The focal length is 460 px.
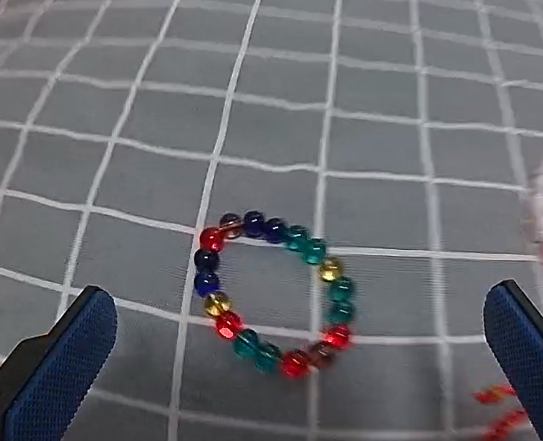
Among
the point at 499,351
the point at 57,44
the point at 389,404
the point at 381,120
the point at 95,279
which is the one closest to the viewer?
the point at 499,351

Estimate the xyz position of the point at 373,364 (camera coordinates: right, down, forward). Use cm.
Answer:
(3.7, 5.5, 16.3)

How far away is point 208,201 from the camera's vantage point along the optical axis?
7.70 inches

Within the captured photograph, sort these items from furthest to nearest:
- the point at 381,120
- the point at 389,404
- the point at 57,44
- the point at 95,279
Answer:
the point at 57,44 → the point at 381,120 → the point at 95,279 → the point at 389,404

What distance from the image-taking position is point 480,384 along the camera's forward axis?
156 millimetres

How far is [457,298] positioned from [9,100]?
0.246 meters

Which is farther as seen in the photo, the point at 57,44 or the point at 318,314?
the point at 57,44

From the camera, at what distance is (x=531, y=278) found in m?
0.175

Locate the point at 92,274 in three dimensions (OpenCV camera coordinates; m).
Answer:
(-0.073, 0.023, 0.177)

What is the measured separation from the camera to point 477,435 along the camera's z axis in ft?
0.483

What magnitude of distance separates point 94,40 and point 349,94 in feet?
0.505

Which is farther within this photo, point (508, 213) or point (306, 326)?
point (508, 213)

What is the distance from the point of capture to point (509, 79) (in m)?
0.235

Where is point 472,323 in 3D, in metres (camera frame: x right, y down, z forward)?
(0.080, 0.043, 0.168)

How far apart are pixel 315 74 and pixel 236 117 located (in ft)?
0.167

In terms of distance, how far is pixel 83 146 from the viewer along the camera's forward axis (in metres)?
0.205

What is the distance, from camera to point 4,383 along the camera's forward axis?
72 millimetres

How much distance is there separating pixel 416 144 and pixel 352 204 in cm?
4.8

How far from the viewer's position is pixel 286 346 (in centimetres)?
16.7

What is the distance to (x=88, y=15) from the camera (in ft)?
0.840

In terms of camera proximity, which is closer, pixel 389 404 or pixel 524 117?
pixel 389 404

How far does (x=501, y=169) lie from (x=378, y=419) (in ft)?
0.434

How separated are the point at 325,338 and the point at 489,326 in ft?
0.231
